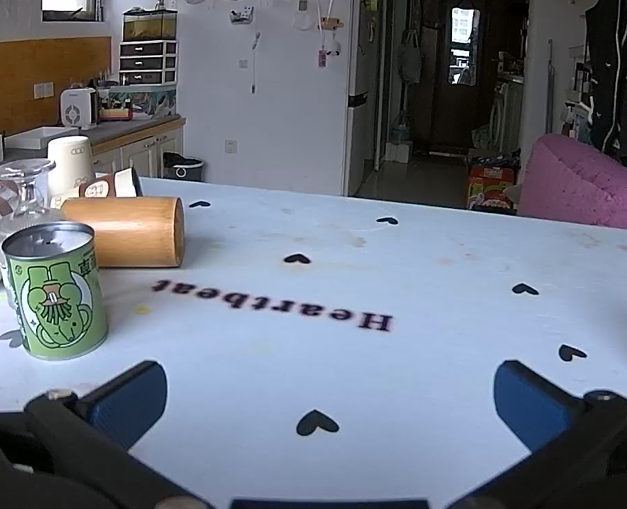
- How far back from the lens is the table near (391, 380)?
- 1.1 feet
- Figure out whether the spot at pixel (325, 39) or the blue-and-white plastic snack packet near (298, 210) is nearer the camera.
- no blue-and-white plastic snack packet in view
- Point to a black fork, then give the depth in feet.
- not in frame
